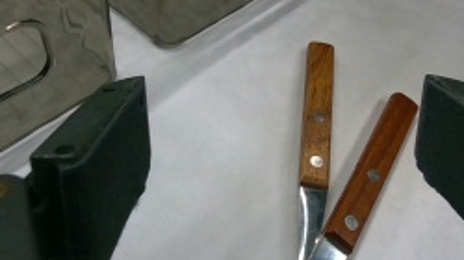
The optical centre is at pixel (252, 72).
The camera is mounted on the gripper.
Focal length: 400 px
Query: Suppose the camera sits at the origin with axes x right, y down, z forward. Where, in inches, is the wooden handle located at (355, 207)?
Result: (1.7, 2.2, 6.7)
